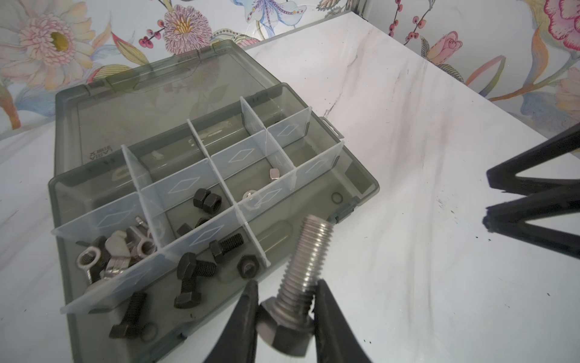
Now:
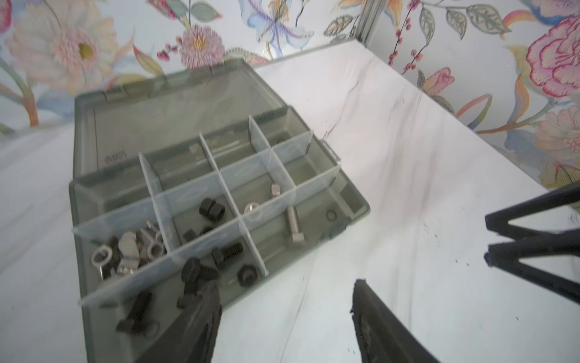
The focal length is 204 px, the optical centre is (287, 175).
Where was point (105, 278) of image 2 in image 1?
[94, 281]
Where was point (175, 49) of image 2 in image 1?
[158, 34]
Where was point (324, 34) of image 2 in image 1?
[318, 8]
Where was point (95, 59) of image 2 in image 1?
[72, 50]
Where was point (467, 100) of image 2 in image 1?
[478, 65]
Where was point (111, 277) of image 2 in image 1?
[101, 279]
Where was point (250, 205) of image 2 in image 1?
[248, 193]
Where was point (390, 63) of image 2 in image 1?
[390, 33]
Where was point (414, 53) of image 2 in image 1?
[416, 19]
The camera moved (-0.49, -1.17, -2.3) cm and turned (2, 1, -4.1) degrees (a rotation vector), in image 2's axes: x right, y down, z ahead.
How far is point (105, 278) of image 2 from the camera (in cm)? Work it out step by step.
Match in image 1: (94, 281)
Lens distortion: small, but non-square pixels can throw off triangulation
Depth by eye ~ 19.8 cm
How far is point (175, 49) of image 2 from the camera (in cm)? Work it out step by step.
Match in image 1: (158, 34)
Lens distortion: small, but non-square pixels can throw off triangulation
Depth by eye ~ 38.1 cm
